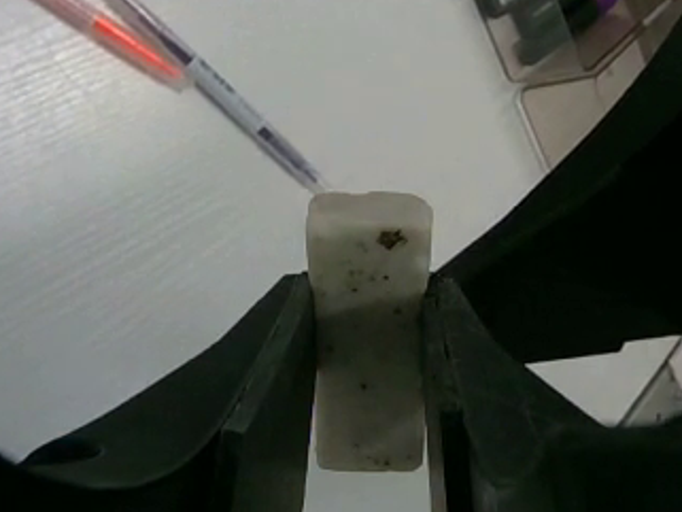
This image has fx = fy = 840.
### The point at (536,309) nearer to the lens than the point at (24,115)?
Yes.

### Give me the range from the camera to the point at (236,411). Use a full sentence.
The point at (236,411) is at a depth of 0.089 m.

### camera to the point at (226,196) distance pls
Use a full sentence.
In camera coordinates, the point at (226,196) has a depth of 0.413 m.

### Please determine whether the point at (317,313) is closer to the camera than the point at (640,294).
Yes.

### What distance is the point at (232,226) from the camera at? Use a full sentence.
The distance from the camera to the point at (232,226) is 0.416 m.

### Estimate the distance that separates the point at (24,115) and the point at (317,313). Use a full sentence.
The vector from the point at (24,115) to the point at (317,313) has a length of 0.256 m.

